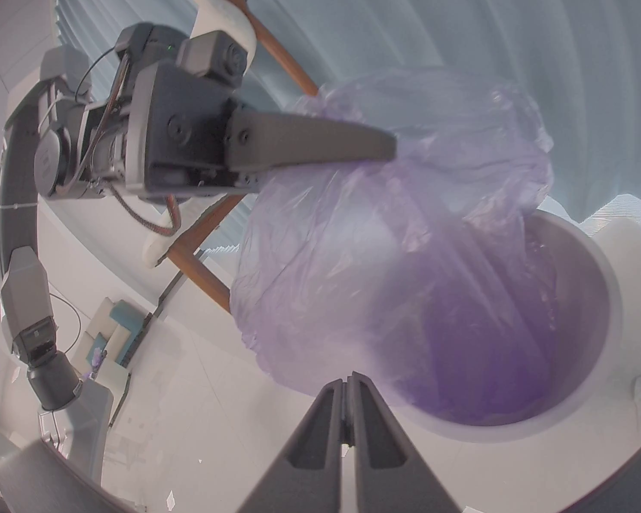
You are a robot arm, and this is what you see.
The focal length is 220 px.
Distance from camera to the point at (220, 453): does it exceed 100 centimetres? no
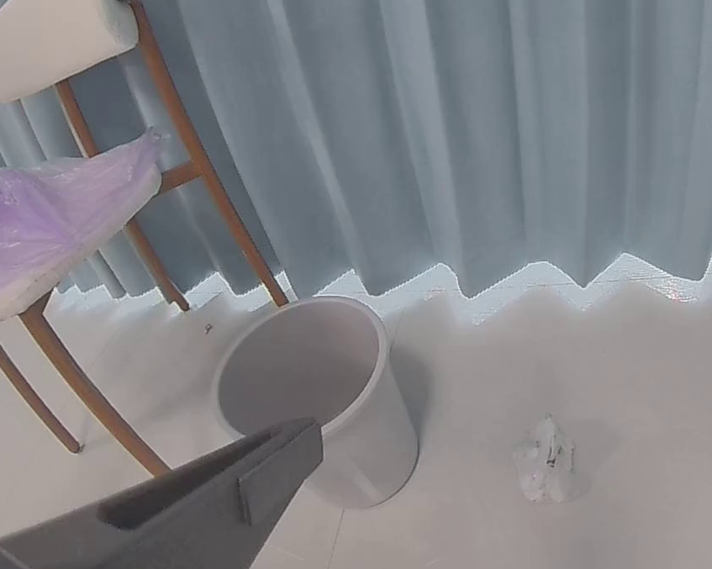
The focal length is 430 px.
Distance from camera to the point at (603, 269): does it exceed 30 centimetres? yes
